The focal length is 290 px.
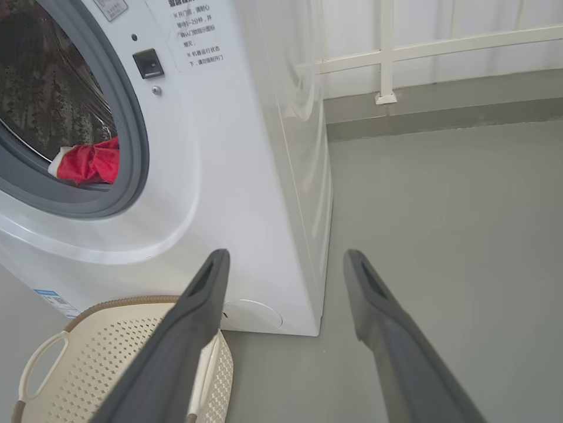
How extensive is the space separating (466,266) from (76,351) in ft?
2.206

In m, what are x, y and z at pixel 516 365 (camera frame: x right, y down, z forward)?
(0.315, 0.206, 0.372)

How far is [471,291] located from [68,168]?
659 mm

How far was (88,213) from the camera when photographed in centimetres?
38.5

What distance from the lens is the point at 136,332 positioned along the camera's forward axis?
50.2 cm

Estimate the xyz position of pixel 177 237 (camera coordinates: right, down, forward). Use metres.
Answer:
(-0.129, 0.033, 0.357)

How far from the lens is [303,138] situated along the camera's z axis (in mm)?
366

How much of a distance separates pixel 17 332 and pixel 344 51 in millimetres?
1125

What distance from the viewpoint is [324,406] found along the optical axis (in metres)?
0.390

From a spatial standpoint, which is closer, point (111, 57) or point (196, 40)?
point (196, 40)

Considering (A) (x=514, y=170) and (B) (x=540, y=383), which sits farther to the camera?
(A) (x=514, y=170)

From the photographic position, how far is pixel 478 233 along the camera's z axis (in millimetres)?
550

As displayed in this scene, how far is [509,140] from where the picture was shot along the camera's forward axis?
73.8cm

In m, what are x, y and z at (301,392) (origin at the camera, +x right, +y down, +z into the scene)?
(0.030, 0.262, 0.410)

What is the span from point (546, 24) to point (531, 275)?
2.471 feet

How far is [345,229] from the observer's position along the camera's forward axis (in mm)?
632

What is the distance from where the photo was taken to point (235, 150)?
25.4 cm

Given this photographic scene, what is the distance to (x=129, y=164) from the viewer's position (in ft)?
1.013

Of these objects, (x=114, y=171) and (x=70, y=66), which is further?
(x=70, y=66)

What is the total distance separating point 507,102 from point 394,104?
29.2 centimetres

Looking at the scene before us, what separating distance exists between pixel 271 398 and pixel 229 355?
0.281 ft

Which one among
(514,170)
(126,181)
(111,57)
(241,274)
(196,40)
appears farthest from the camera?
(514,170)

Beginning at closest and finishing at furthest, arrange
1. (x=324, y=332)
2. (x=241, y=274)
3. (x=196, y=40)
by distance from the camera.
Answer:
(x=196, y=40)
(x=241, y=274)
(x=324, y=332)
